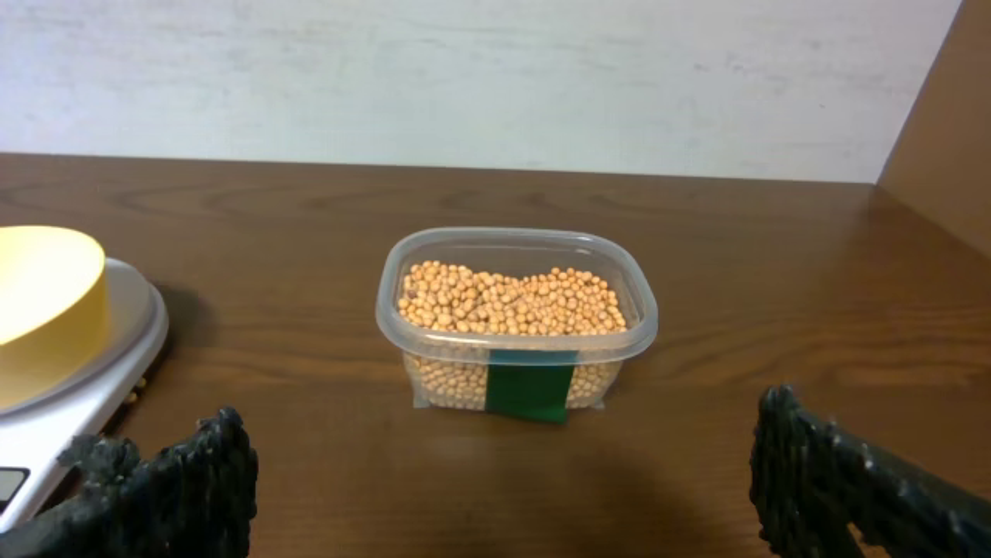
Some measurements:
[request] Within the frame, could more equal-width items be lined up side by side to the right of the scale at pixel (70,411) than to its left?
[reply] yes
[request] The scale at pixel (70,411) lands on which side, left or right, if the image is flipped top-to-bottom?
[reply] left
